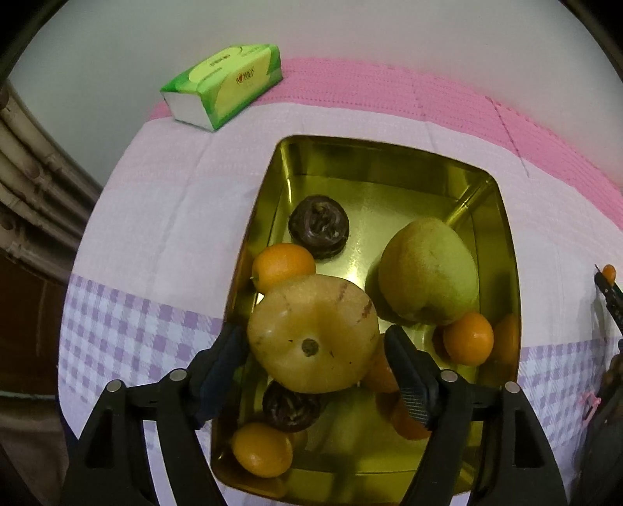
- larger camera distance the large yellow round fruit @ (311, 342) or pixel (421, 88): pixel (421, 88)
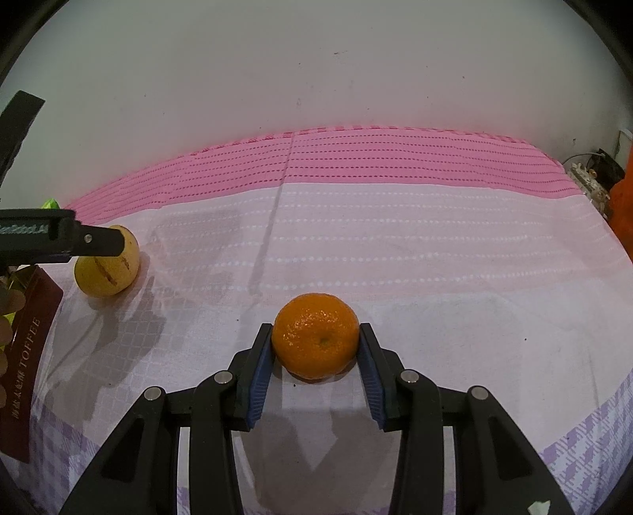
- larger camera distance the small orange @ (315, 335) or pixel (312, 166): pixel (312, 166)
